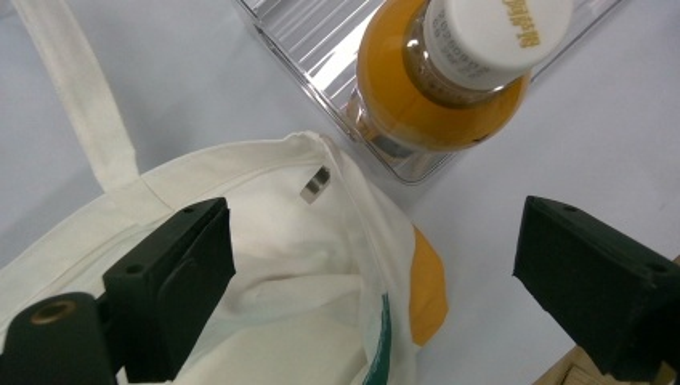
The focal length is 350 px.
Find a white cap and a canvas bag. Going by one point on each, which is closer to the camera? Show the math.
White cap: at (489, 36), depth ≈ 7.6 cm
Canvas bag: at (331, 308), depth ≈ 17.9 cm
Depths: 7.6 < 17.9
Closer to the camera: white cap
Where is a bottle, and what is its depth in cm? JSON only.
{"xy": [451, 52], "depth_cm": 8.1}
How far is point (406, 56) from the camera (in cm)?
10.2
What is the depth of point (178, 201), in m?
0.20
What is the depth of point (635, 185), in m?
0.25
